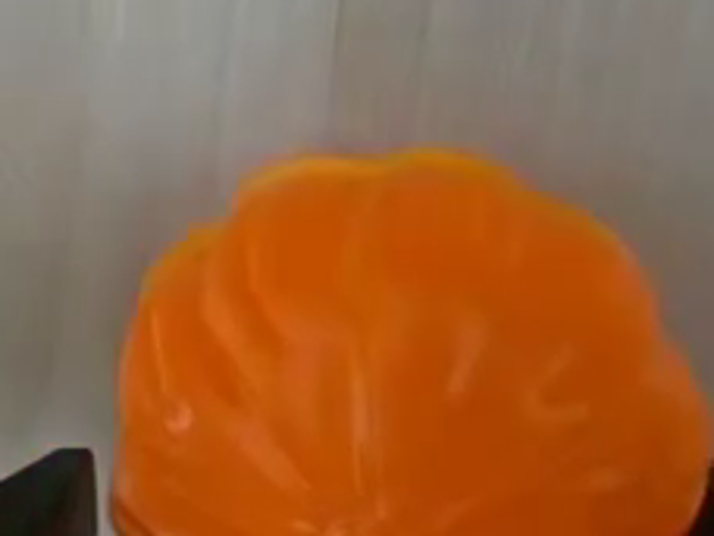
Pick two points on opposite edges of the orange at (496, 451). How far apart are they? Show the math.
Actual span ≈ 4.9 cm
Edge pixels: (120, 451), (712, 451)
Apparent span = 712 - 120 = 592 px
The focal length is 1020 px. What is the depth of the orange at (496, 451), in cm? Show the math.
Distance from the camera = focal length * actual span / apparent span = 1020 * 4.9 / 592 = 8.4 cm
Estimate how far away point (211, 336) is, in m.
0.085
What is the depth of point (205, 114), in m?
0.100
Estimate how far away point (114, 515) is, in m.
0.091
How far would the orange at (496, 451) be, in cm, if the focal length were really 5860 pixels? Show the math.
Distance from the camera = focal length * actual span / apparent span = 5860 * 4.9 / 592 = 48.5 cm
